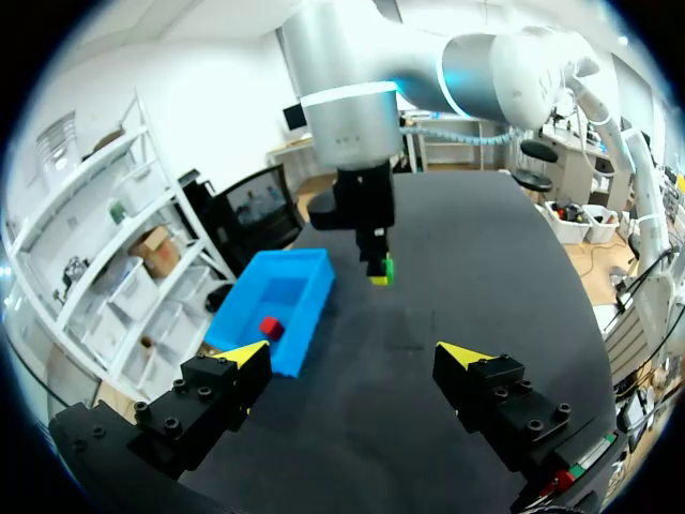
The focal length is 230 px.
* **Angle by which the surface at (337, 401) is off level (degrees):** 0
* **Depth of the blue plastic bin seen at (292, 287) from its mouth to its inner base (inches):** 2.6
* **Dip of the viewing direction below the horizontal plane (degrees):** 37
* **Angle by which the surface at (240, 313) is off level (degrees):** 84
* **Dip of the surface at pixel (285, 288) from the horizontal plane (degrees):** 2
